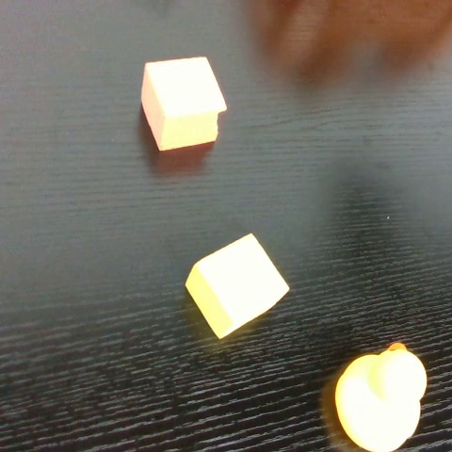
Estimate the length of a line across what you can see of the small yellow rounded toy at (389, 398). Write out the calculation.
True size ≈ 4.5 cm
Edges: (336, 387), (420, 405)
Size in pixels = √((420 − 336)² + (405 − 387)²) = 86 px
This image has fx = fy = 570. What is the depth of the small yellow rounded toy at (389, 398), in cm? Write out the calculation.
Distance from the camera = focal length × true size ÷ size in pixels = 570 × 4.5 ÷ 86 = 29.8 cm
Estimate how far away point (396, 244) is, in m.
0.381
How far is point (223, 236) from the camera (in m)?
0.346
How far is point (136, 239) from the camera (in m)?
0.328
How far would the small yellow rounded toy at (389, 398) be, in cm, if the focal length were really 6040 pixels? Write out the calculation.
Distance from the camera = focal length × true size ÷ size in pixels = 6040 × 4.5 ÷ 86 = 316.0 cm
